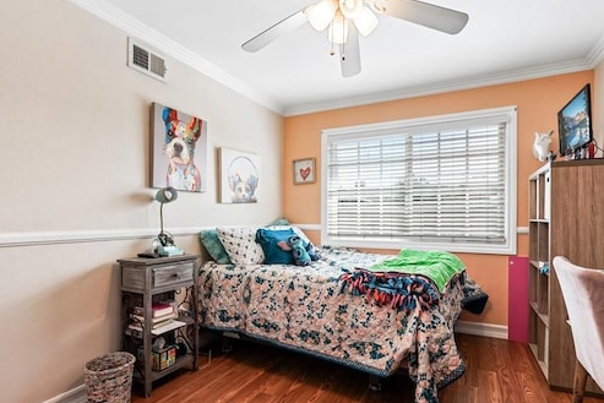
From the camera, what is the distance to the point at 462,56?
2.69m

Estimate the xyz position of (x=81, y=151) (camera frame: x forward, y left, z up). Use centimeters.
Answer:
(207, 133, 30)

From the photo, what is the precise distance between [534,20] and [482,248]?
1.88 meters

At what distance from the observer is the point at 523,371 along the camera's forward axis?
221 cm

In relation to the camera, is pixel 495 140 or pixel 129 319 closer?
pixel 129 319

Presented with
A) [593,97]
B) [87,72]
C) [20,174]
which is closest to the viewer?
[20,174]

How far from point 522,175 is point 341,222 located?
1874 millimetres

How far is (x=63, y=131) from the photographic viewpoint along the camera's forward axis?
6.52 feet

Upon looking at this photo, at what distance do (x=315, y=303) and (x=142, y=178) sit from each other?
153cm

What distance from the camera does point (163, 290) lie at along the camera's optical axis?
2173 mm

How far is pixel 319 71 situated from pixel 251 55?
637 mm

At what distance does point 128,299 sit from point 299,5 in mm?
2241

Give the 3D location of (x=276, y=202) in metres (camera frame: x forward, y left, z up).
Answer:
(3.97, 0.30, -0.02)

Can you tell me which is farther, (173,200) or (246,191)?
(246,191)

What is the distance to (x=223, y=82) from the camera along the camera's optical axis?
316 cm

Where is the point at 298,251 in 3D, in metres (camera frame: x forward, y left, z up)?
(2.80, 0.02, -0.44)

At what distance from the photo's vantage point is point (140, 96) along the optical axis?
2.42 m

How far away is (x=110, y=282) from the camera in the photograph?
2.20 meters

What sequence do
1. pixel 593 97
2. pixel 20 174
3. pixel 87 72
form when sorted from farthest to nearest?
1. pixel 593 97
2. pixel 87 72
3. pixel 20 174

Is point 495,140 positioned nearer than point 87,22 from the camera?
No

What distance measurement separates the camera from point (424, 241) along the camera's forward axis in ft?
10.7

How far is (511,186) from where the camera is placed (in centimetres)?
290

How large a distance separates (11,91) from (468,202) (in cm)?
347
